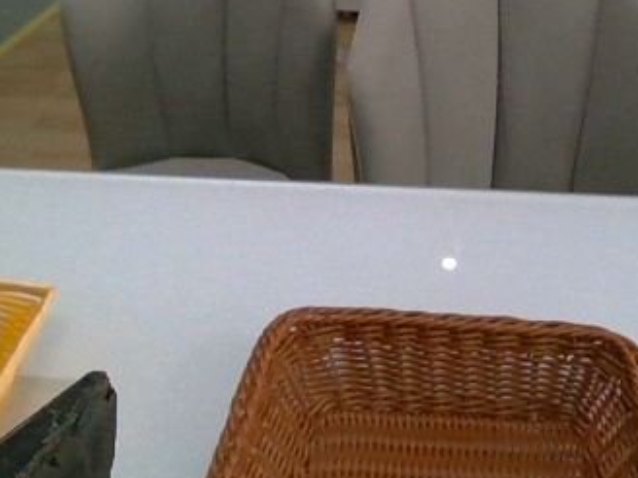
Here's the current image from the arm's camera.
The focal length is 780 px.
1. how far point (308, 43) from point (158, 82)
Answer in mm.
My estimate is 275 mm.
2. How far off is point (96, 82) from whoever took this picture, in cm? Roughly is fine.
121 cm or so.
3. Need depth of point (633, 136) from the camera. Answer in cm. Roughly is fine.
It's about 97 cm away.
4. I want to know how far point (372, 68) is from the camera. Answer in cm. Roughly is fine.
It's roughly 95 cm from the lens.
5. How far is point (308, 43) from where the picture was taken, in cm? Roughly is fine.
Somewhere near 110 cm.
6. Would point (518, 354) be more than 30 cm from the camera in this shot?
yes
